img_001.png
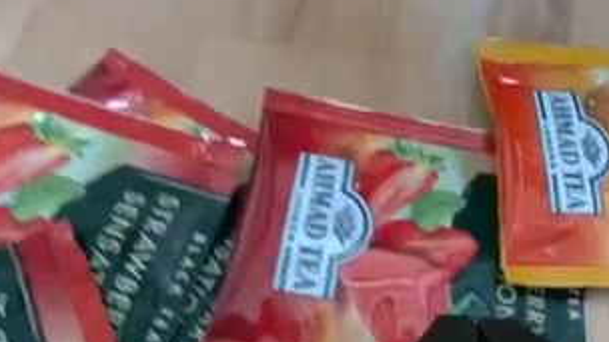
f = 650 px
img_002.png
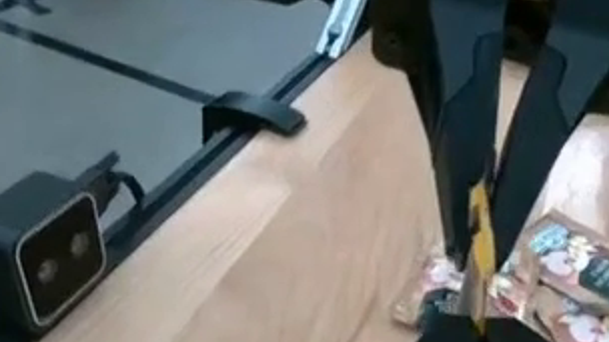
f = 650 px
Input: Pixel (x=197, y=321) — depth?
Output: Approx. 0.289 m
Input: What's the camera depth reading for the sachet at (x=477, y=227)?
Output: Approx. 0.128 m
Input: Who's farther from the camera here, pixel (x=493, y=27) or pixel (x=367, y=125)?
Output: Pixel (x=367, y=125)
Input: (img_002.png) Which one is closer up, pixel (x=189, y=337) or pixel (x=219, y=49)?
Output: Pixel (x=189, y=337)
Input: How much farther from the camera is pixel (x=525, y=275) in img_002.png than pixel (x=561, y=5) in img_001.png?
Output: 0.152 m
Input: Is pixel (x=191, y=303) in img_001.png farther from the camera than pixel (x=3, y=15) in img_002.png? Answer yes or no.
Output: No
